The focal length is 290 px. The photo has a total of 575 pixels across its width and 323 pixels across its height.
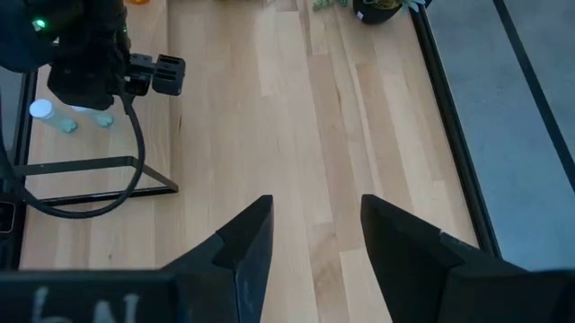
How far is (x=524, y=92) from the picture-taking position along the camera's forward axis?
1654 mm

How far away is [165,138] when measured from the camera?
44.3 cm

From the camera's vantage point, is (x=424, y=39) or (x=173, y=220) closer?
(x=173, y=220)

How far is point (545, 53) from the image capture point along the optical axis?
1751 millimetres

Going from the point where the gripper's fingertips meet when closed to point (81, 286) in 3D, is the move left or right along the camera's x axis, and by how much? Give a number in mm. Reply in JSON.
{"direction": "left", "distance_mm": 35}

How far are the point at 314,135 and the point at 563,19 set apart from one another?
2.35 m

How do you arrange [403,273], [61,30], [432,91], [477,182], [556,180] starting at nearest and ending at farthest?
[403,273]
[61,30]
[477,182]
[432,91]
[556,180]

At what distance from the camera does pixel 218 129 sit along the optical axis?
0.50m

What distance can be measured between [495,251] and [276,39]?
542mm

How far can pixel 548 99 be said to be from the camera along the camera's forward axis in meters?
1.66

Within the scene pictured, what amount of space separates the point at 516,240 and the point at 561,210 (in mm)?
327

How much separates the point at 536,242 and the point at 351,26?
1.55 meters

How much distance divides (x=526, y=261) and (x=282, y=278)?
1.54 meters

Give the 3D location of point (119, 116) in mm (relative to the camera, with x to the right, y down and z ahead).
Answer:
(-258, -69, 445)

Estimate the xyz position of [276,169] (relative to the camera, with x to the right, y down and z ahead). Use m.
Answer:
(-0.017, 0.015, 0.492)

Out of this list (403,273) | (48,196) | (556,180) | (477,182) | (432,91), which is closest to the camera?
(403,273)

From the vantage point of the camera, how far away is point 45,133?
16.75 inches

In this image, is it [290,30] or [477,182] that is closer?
[477,182]

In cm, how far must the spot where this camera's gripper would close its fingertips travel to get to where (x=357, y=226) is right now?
39.5

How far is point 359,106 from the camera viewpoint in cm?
54.1

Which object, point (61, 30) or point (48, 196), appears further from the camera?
point (48, 196)

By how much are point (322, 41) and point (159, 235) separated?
46.1 centimetres

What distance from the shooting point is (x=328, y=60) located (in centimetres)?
56.3

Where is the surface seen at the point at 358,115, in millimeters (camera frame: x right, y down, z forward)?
(134, -84, 536)

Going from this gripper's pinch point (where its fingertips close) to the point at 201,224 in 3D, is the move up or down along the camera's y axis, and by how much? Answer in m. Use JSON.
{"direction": "down", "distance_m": 0.083}

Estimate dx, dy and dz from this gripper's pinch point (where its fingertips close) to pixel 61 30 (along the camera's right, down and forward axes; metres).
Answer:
(-0.193, -0.123, 0.122)

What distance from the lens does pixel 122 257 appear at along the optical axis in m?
0.43
